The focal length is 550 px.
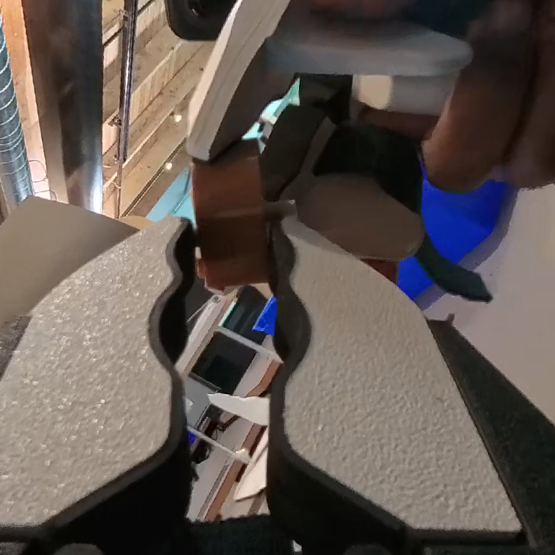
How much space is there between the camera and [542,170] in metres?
0.18

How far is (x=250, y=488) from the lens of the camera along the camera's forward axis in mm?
651

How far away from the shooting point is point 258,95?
5.28 inches

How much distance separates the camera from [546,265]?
30.9 cm

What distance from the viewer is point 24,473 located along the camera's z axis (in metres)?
0.07

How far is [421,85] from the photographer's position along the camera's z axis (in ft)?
0.58

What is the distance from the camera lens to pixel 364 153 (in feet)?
0.64

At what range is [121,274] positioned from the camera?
0.10 meters
